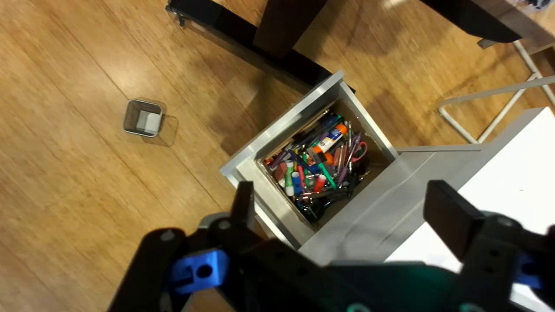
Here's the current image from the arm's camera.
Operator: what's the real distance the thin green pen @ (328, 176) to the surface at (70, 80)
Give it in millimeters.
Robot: ~842 mm
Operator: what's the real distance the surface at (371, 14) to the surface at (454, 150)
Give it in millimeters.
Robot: ~843 mm
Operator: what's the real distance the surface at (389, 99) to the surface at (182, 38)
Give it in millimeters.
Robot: ~766 mm
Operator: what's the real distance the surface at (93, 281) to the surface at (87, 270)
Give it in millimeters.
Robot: ~39 mm
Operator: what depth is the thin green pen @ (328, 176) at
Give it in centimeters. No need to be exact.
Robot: ~70 cm
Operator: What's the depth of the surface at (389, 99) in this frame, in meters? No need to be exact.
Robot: ~1.20 m
